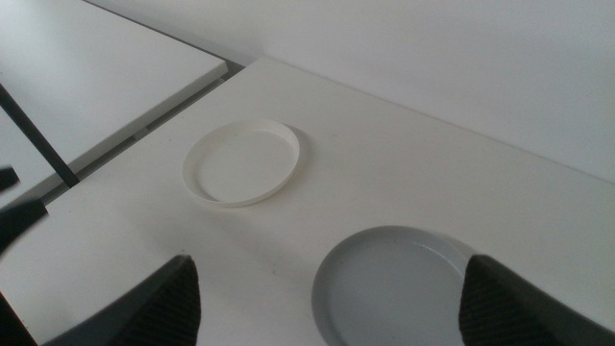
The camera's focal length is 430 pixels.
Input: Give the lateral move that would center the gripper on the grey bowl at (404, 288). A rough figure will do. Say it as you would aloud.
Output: Right by ten centimetres
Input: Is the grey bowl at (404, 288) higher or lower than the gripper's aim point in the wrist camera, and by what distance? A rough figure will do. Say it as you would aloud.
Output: Down by twenty-three centimetres
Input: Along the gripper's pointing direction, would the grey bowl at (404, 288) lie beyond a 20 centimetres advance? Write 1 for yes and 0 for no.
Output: 1
